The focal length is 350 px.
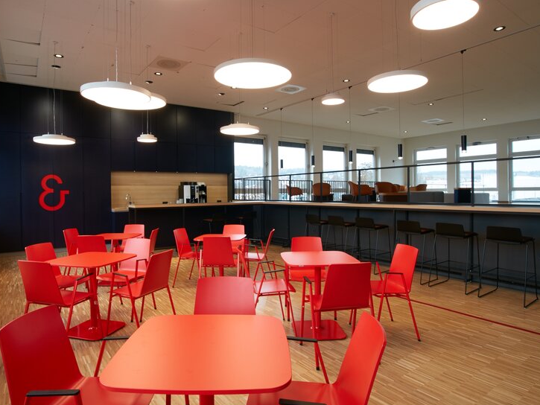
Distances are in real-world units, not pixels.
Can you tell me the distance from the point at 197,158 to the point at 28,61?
15.7ft

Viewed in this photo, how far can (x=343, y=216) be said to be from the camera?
783 centimetres

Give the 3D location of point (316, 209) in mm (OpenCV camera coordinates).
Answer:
(1100, 164, 8395)

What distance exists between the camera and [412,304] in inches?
182

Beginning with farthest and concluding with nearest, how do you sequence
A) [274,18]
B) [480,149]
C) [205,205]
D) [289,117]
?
[480,149] → [289,117] → [205,205] → [274,18]

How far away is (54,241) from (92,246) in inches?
183

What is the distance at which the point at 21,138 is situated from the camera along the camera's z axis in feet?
25.5

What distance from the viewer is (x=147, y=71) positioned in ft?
23.6

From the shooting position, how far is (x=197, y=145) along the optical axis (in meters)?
10.3

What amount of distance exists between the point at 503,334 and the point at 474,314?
59cm

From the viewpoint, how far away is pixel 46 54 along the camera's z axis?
6194 mm

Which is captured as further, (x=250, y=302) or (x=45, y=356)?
(x=250, y=302)

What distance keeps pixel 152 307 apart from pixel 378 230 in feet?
15.2

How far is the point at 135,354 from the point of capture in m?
1.51

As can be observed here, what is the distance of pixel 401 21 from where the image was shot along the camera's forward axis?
211 inches

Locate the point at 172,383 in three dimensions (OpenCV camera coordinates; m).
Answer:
(-0.37, 0.67, 1.29)

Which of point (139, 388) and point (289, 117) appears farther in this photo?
point (289, 117)

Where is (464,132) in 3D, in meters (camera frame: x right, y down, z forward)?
(8.01, -2.89, 14.64)

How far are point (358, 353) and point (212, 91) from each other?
8138 mm

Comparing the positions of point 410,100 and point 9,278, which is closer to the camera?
point 9,278

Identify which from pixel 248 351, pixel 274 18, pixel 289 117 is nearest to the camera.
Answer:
pixel 248 351

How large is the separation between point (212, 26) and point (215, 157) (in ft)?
18.3

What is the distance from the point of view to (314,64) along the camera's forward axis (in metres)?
7.10
